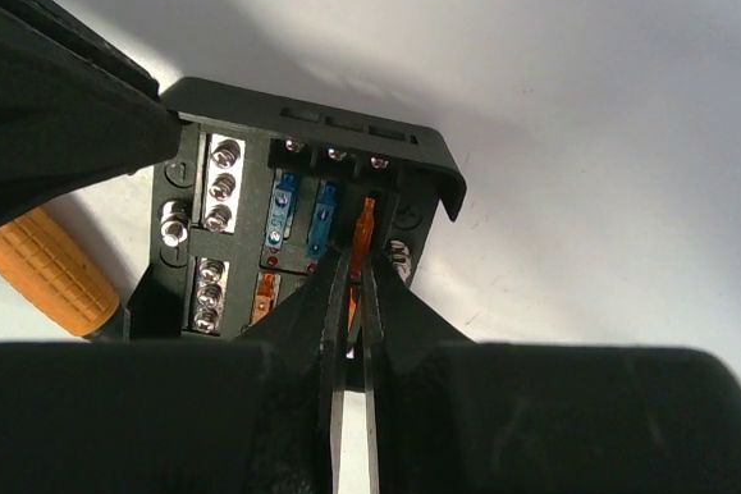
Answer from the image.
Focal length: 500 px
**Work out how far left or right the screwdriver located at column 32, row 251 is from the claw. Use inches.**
Estimate: 4.0 in to the left.

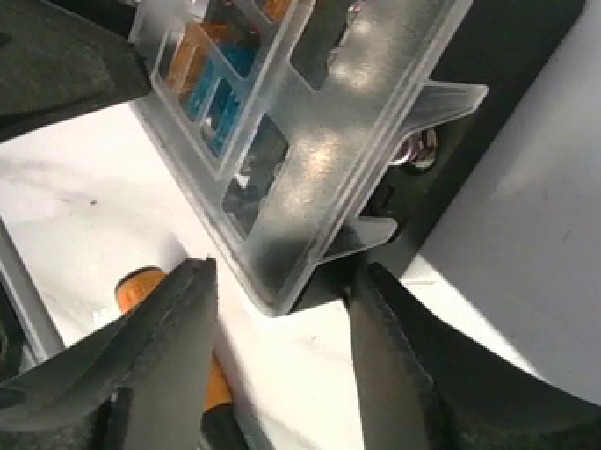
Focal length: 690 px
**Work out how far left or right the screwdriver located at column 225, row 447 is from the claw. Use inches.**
Estimate: 0.6 in to the left.

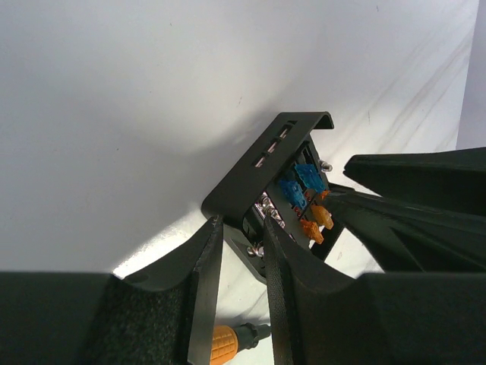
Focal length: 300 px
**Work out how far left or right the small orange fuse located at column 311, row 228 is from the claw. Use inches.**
Estimate: 1.9 in to the right.

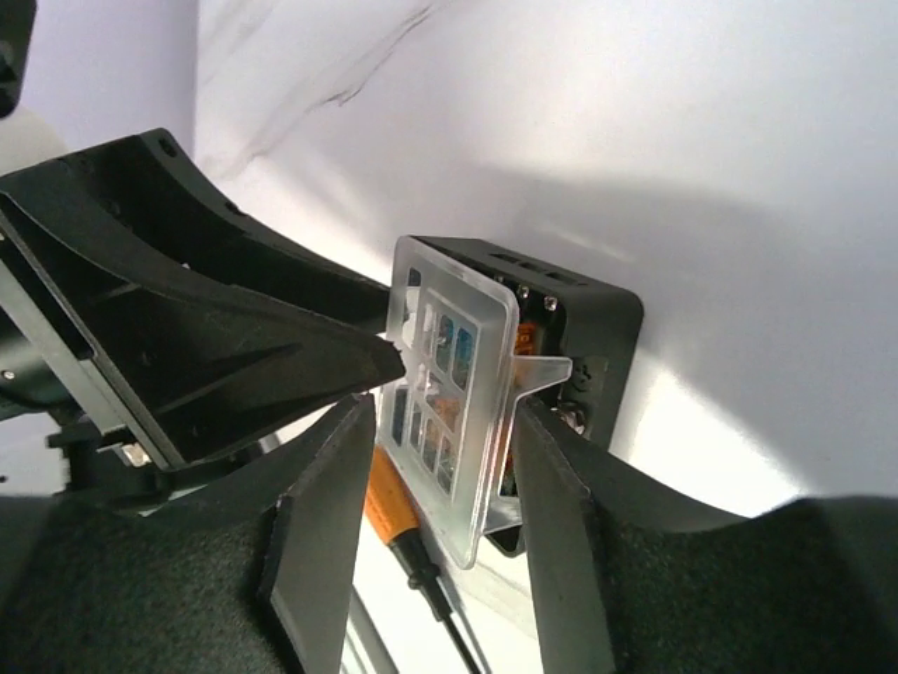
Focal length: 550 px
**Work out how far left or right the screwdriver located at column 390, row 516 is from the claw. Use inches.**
Estimate: 1.0 in to the left.

